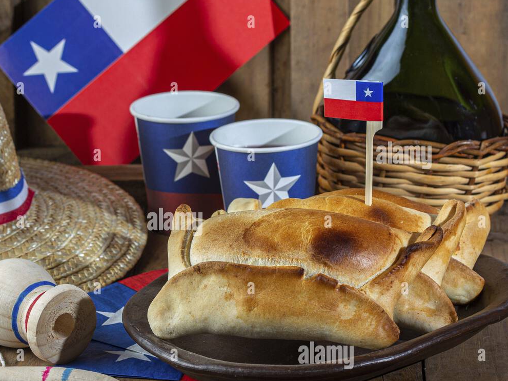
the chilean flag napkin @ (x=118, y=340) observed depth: 73.4 centimeters
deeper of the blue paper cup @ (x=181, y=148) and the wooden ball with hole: The blue paper cup
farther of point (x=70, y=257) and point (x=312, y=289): Point (x=70, y=257)
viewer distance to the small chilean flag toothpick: 69.5 centimeters
